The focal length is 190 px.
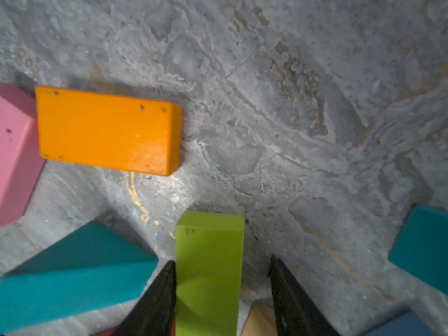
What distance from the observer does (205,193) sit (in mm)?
92

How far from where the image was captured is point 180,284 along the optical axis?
8.1 cm

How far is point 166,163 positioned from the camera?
79 millimetres

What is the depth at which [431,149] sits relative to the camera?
0.269ft

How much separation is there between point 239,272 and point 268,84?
7.6 cm

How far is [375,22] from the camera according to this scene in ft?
0.25

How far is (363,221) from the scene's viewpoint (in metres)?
0.09

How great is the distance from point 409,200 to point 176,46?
12.4 centimetres

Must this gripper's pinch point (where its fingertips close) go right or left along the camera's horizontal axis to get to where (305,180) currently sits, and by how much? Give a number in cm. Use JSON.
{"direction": "right", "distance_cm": 3.7}

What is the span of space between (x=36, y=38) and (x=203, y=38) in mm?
76

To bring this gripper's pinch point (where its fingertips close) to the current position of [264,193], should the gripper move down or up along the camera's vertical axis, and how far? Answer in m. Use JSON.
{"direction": "up", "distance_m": 0.037}

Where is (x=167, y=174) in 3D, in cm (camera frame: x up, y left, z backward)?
(-0.2, 2.4, -7.9)

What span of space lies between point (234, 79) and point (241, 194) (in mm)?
49

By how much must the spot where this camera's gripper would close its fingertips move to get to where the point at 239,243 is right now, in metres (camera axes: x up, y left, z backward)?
(0.020, -0.005, 0.020)

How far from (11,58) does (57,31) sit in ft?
0.09

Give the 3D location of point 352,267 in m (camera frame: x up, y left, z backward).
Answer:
(-0.046, -0.064, -0.094)

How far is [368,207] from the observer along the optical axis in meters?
0.09

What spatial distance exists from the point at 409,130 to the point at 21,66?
7.01 inches

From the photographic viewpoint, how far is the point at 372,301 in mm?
96

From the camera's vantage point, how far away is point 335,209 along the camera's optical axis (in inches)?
3.52

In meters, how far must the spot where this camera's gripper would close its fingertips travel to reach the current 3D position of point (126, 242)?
0.05

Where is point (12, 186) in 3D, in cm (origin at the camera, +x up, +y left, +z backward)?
(-0.8, 10.1, -9.0)
